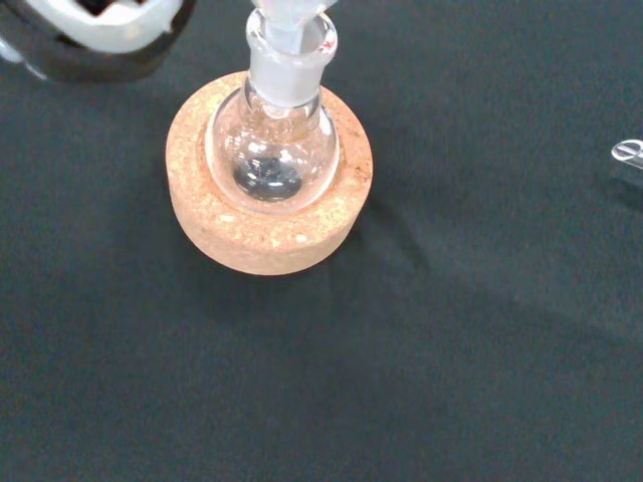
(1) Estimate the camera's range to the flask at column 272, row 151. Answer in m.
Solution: Somewhere near 0.215 meters.
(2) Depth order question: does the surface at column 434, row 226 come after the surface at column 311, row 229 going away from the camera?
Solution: Yes
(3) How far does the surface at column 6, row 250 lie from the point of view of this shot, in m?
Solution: Roughly 0.231 meters from the viewpoint.
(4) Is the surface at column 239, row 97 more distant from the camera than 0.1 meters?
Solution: Yes
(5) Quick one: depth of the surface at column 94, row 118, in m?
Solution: I'd estimate 0.258 meters.
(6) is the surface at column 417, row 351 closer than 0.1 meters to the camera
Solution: No
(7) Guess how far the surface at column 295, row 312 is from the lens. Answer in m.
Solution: Its depth is about 0.241 meters.
